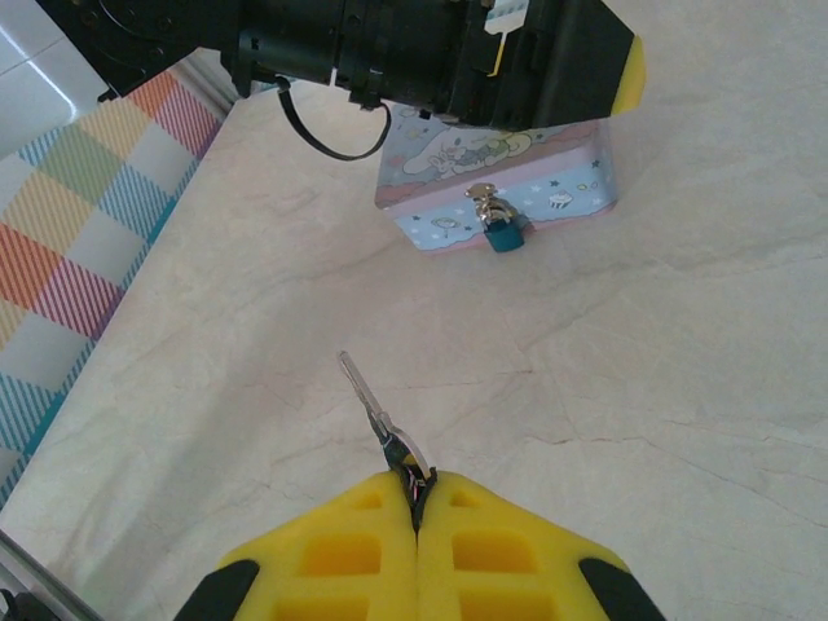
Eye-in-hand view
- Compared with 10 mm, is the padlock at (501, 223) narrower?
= no
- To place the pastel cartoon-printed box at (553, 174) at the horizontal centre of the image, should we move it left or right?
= left
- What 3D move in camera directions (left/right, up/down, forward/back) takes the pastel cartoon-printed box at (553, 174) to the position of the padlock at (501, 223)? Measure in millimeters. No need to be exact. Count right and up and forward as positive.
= -29, -27, 40
